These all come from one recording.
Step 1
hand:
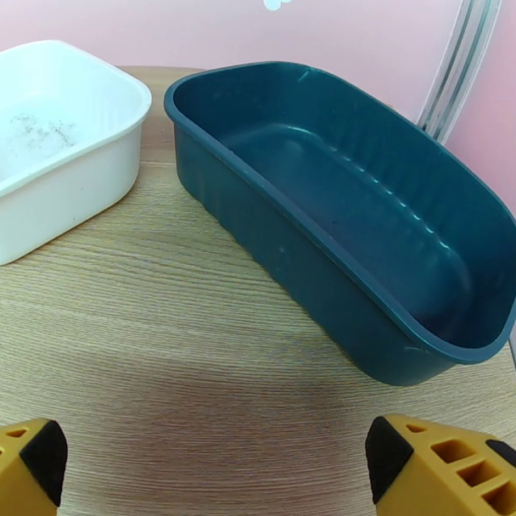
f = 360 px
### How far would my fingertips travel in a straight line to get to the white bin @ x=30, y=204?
around 14.4 centimeters

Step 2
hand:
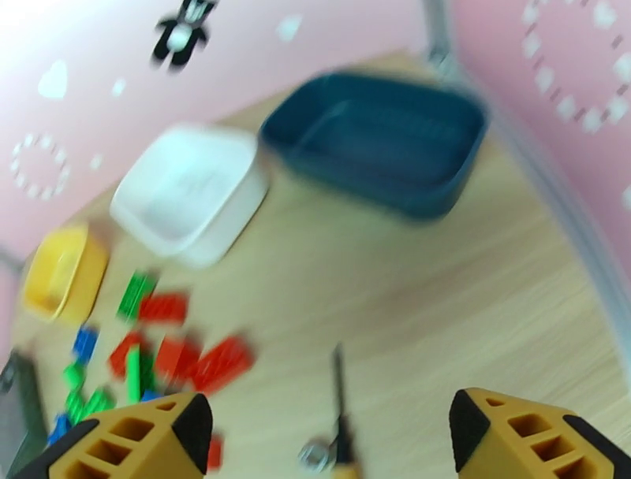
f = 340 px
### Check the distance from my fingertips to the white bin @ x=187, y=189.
around 44.6 centimeters

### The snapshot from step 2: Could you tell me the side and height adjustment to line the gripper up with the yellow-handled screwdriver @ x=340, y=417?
right: 1.0 centimeters, down: 15.4 centimeters

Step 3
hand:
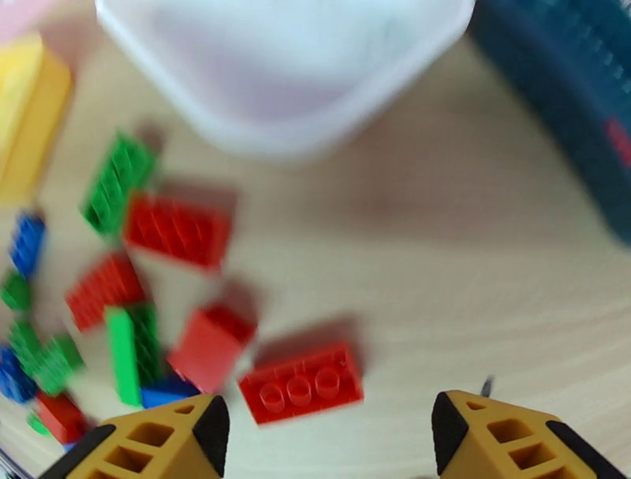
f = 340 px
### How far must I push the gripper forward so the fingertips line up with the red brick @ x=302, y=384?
around 5.8 centimeters

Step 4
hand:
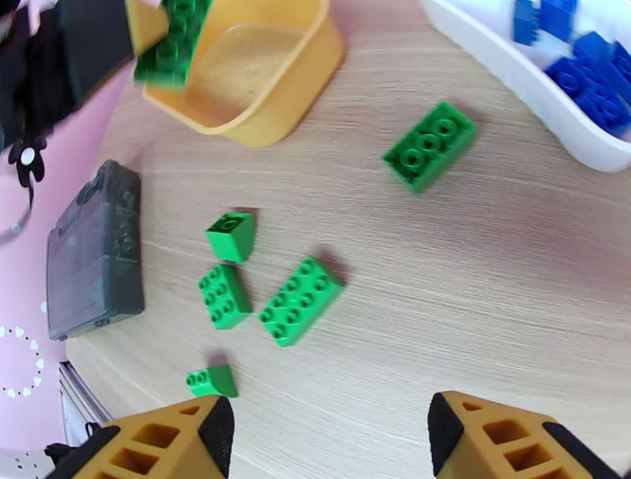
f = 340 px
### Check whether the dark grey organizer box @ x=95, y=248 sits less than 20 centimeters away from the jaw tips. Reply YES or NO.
NO

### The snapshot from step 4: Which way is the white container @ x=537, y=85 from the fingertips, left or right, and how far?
right: 12.3 centimeters

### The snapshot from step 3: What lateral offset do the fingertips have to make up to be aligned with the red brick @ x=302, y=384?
left: 1.5 centimeters

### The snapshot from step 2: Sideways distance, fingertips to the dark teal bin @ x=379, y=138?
right: 6.4 centimeters

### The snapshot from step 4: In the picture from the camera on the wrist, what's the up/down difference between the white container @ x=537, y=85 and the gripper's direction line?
up: 10.3 centimeters

